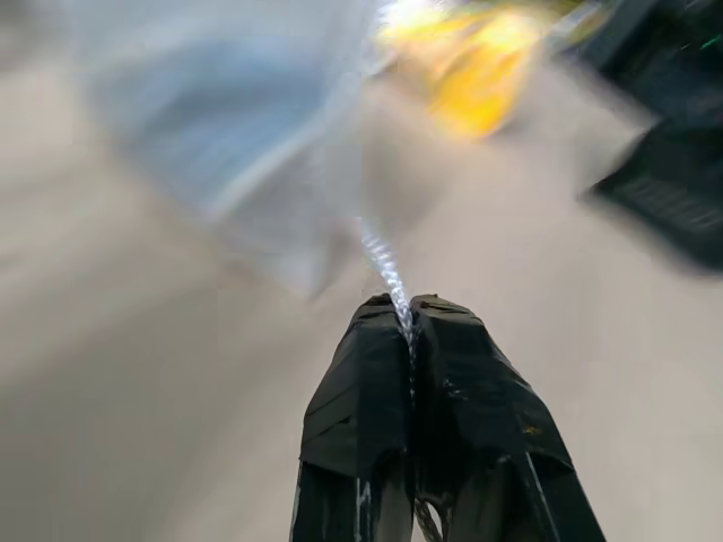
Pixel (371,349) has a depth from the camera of seven centimetres.
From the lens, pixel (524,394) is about six centimetres away.
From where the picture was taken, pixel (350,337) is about eight centimetres away.
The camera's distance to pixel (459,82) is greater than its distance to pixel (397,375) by twenty-eight centimetres.
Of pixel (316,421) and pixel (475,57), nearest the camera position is pixel (316,421).
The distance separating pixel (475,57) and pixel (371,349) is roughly thirty-two centimetres.
